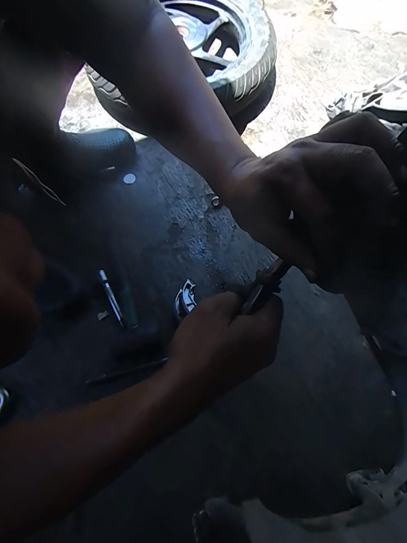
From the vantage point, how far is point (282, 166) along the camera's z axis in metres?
0.190

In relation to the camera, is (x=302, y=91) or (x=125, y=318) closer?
(x=125, y=318)

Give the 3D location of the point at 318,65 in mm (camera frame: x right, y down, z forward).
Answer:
(339, -609, 775)

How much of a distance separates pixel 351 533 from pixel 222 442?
23.9 cm

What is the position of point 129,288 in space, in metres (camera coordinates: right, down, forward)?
(-0.150, 0.035, 0.531)

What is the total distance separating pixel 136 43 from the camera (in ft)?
0.833

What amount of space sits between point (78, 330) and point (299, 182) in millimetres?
488

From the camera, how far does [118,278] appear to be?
1.758ft

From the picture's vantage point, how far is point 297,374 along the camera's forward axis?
0.486 m

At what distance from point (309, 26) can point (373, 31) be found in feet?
0.651

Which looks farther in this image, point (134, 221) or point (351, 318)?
point (134, 221)

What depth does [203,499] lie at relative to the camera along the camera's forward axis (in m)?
0.427

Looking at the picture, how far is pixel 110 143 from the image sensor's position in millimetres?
612

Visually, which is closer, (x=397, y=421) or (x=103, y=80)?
(x=397, y=421)

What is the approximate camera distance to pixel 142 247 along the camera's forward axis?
0.580m

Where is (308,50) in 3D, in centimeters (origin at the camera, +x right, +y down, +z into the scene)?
(31.6, -66.1, 78.8)

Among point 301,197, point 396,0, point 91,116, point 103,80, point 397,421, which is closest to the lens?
point 301,197

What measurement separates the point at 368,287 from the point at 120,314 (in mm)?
434

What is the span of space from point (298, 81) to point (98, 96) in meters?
0.555

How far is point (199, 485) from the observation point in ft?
1.433

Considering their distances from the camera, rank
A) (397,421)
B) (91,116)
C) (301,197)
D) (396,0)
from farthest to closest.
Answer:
(396,0)
(91,116)
(397,421)
(301,197)

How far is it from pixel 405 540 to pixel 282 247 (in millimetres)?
270

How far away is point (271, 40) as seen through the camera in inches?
26.36
